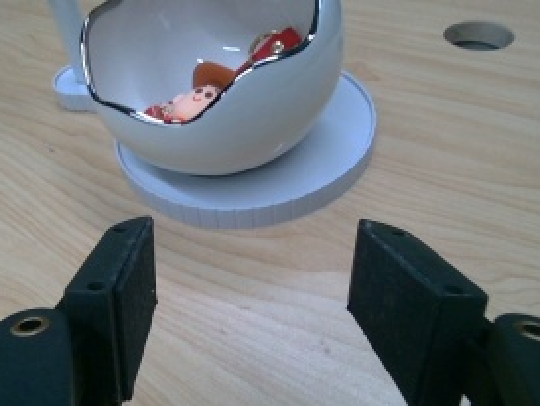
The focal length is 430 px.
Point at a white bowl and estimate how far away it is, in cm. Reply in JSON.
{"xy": [146, 38], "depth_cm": 26.2}
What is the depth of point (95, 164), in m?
0.290
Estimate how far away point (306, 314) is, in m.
0.199
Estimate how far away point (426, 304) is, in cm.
7.5
